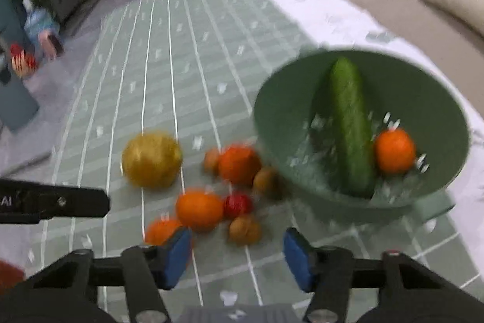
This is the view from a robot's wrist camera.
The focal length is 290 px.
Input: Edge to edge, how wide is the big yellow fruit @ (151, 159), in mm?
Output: Side to side, the width of the big yellow fruit @ (151, 159) is about 65 millimetres.
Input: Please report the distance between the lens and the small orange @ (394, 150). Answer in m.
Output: Relative to the camera, the small orange @ (394, 150) sits at a depth of 0.248 metres.
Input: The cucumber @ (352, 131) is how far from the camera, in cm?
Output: Looking through the camera, the cucumber @ (352, 131) is about 25.7 centimetres away.
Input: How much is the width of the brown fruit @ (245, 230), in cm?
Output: The span of the brown fruit @ (245, 230) from edge to edge is 3.0 centimetres.
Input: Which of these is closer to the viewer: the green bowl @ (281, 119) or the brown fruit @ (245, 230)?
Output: In this photo, of the green bowl @ (281, 119) and the brown fruit @ (245, 230), the one closer to the camera is the brown fruit.
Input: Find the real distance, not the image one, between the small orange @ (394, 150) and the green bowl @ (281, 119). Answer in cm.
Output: The actual distance between the small orange @ (394, 150) and the green bowl @ (281, 119) is close to 11.7 centimetres.
